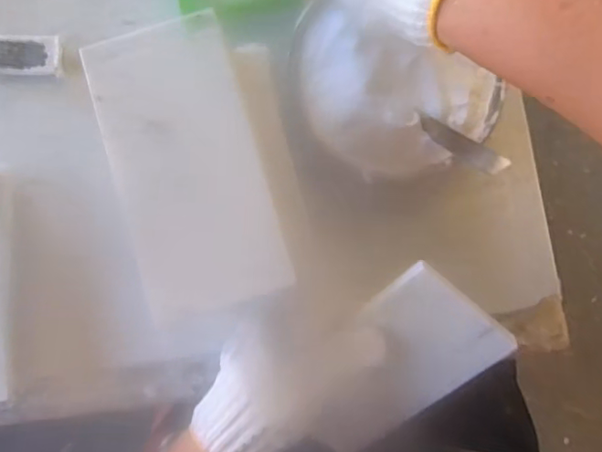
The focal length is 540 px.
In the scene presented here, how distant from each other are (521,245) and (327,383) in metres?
0.180

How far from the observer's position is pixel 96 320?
0.425m

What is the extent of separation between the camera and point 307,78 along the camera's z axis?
37.3 cm

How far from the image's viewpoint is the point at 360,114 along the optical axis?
0.367m

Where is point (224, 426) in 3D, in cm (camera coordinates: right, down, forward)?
(-4.6, 11.2, 33.2)

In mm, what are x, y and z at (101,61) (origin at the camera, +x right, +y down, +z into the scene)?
(-109, -90, 277)

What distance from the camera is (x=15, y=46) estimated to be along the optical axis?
1.272ft

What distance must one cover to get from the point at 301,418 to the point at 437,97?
0.222 meters

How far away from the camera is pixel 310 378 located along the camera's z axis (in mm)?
345

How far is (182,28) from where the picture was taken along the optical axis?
0.915 feet

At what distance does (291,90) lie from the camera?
0.373 metres

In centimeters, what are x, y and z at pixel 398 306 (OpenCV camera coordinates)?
(5.7, 4.5, 34.2)

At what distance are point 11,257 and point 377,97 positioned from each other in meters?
0.280

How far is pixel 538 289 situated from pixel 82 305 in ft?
1.124

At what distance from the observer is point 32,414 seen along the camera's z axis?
42.6 cm

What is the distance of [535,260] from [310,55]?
225 millimetres

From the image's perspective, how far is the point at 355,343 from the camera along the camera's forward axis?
349mm
